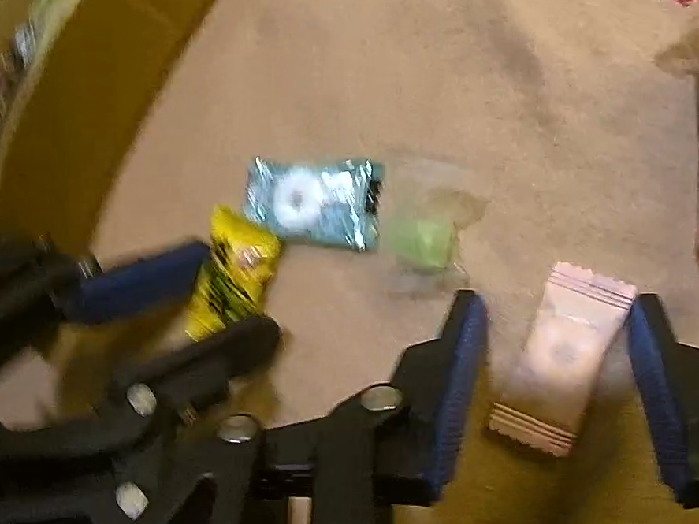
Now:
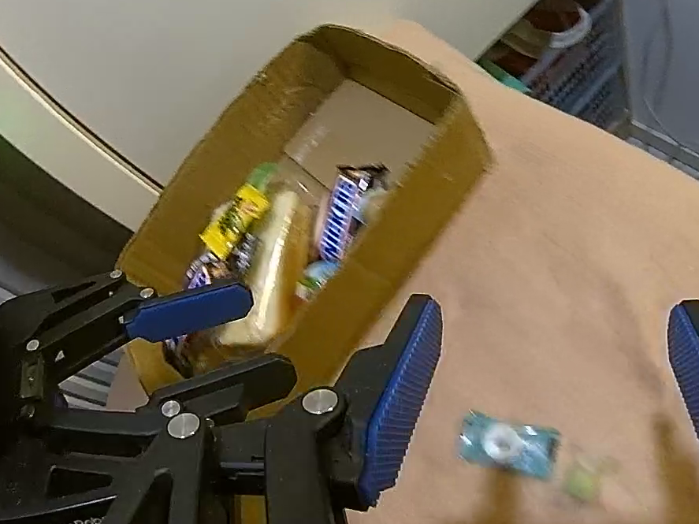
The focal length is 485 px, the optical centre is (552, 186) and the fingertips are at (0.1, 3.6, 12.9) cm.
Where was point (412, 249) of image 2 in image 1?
out of view
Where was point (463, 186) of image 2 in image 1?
out of view
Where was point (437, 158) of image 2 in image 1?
out of view
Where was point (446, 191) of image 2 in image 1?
out of view
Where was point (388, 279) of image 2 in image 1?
[183, 25]
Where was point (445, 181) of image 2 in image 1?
out of view
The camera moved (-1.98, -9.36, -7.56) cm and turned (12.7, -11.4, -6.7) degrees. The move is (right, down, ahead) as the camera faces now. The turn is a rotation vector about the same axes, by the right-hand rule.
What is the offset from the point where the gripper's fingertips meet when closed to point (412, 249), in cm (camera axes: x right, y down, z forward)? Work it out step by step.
Match in image 1: out of view, so can't triangulate
Depth ≈ 25.4 cm
Right of the camera ≈ -7.6 cm
Down from the camera ≈ 3.4 cm
Offset = (right, down, depth) - fingertips = (-7.6, 3.4, 25.4) - (0.1, 3.6, 12.9) = (-7.7, -0.2, 12.5) cm
Between the fingers? no
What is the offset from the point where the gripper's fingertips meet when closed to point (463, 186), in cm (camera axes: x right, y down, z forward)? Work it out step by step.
Match in image 1: out of view, so can't triangulate
Depth ≈ 27.2 cm
Right of the camera = (x - centre x) · depth / focal length = (463 - 552) · 27.2 / 485 = -5.0 cm
Down from the camera = (y - centre y) · depth / focal length = (186 - 186) · 27.2 / 485 = 0.0 cm
Offset = (right, down, depth) - fingertips = (-5.0, 0.0, 27.2) - (0.1, 3.6, 12.9) = (-5.1, -3.6, 14.3) cm
Between the fingers? no
